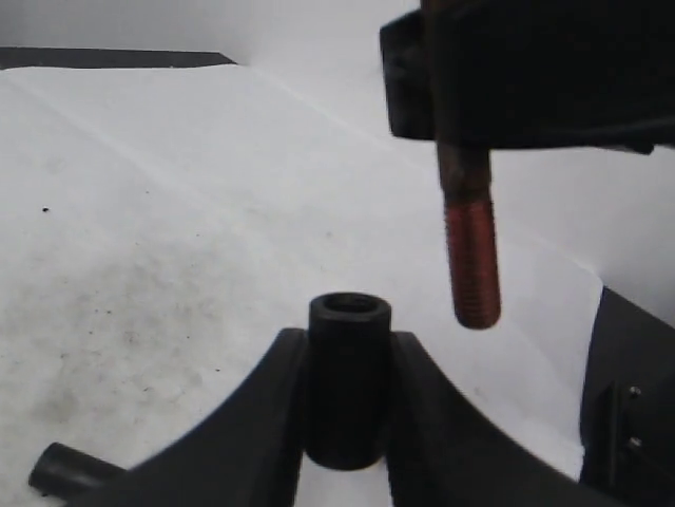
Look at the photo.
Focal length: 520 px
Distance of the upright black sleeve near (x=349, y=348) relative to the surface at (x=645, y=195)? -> 60.0 cm
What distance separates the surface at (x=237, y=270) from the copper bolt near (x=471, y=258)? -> 28.5 cm
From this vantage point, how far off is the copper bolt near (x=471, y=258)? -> 10.7 cm
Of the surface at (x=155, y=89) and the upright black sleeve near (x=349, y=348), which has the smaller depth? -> the upright black sleeve near (x=349, y=348)
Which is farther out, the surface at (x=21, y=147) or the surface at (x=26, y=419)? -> the surface at (x=21, y=147)
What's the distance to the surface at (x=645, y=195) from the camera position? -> 59.1 cm
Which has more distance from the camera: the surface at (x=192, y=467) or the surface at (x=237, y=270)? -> the surface at (x=237, y=270)
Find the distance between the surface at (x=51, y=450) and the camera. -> 21.2 cm
